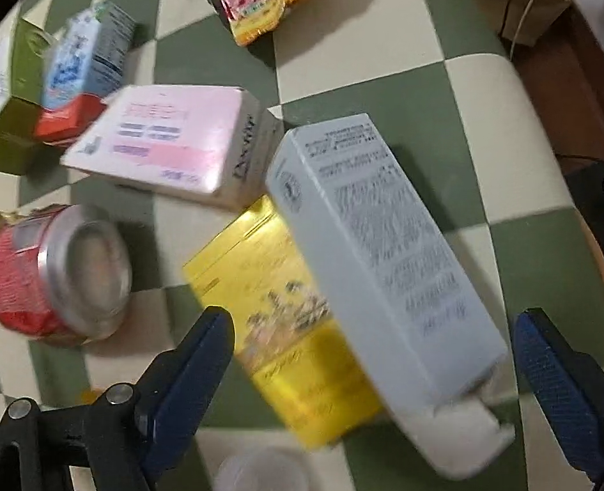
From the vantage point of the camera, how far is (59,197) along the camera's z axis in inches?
9.21

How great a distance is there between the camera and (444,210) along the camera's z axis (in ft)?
0.49

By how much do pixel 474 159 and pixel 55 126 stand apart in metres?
0.23

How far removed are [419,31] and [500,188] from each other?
8.2 centimetres

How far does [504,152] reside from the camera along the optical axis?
142 mm

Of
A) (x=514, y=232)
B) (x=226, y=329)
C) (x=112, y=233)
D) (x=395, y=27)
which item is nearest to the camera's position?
(x=226, y=329)

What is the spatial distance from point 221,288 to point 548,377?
13.0 centimetres

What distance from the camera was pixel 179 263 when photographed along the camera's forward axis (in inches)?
7.61

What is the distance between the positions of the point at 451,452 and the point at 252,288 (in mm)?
100

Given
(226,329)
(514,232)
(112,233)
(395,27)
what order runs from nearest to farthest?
(226,329) → (514,232) → (395,27) → (112,233)

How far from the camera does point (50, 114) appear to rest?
19.8 centimetres

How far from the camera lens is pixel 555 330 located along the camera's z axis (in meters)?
0.08

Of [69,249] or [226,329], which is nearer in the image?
[226,329]

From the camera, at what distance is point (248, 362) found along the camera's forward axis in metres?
0.16

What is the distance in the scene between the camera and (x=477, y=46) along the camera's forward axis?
0.483 feet

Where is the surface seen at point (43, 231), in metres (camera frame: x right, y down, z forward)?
(-0.120, -0.003, 0.153)

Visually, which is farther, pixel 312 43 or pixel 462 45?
pixel 312 43

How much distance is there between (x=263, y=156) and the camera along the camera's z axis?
169mm

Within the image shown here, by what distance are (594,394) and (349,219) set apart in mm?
85

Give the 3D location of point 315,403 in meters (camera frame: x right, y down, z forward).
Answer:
(0.003, 0.065, 0.153)

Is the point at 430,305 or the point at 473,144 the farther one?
the point at 473,144

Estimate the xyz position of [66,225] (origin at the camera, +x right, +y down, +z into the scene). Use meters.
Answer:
(-0.110, -0.006, 0.158)

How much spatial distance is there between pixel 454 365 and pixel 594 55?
0.59 meters
